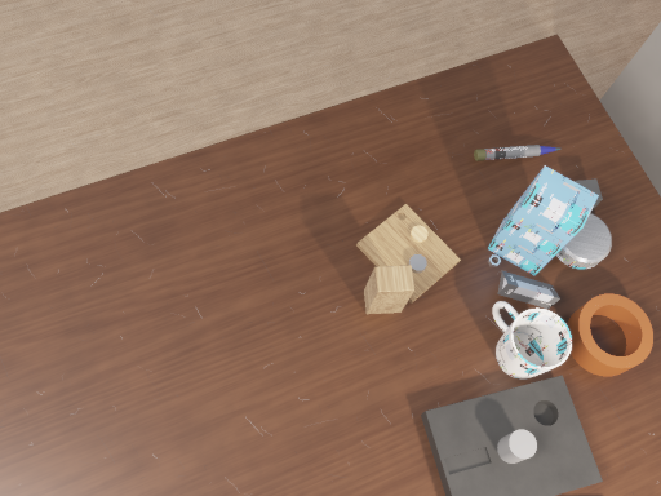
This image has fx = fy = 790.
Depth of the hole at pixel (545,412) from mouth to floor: 0.7 inches
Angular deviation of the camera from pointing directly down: 23°
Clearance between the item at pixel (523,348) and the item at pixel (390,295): 4.9 inches
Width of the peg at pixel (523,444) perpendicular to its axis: 1.5 inches
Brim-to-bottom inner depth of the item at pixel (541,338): 3.4 inches
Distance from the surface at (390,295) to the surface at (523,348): 8.9 inches
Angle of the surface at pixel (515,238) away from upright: 0°
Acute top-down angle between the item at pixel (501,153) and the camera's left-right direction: 8°
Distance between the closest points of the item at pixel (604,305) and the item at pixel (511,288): 1.3 inches
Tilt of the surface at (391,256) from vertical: 90°
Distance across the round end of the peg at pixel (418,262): 1.0 inches
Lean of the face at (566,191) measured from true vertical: 90°
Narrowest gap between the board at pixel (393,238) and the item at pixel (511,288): 2.6 inches
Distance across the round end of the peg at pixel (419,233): 1.0 inches
